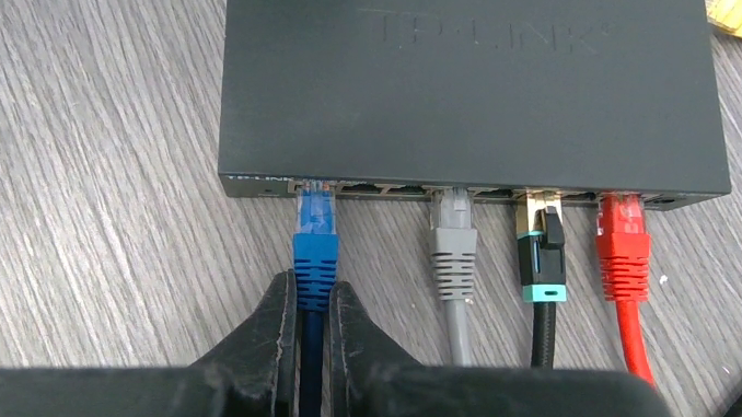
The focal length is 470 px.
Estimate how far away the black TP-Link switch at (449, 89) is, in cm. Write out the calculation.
Real size ≈ 15.7 cm
Edge pixels: (223, 89), (716, 89)
Size in pixels = 716 − 223 = 493 px
Depth = focal length × real size ÷ size in pixels = 470 × 15.7 ÷ 493 = 15.0 cm
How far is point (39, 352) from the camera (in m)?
0.142
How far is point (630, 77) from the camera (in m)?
0.150
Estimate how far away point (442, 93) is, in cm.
14.2
